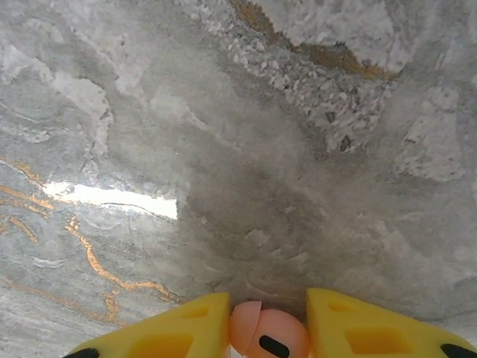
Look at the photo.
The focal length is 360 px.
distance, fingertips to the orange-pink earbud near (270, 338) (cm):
0.9
